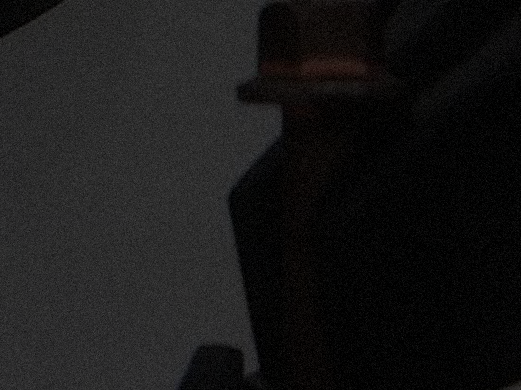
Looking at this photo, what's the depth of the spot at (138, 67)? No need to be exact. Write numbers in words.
Sixty-five centimetres

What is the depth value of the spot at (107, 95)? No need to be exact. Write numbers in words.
Sixty-two centimetres

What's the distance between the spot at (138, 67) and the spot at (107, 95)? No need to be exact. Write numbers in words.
Four centimetres

